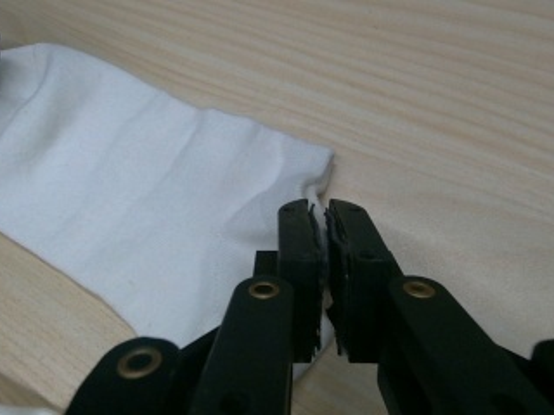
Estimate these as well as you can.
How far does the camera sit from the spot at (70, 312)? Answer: 12.8 centimeters
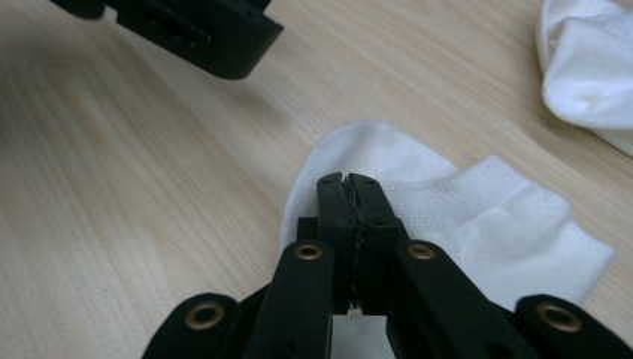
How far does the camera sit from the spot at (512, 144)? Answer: 13.8 centimeters
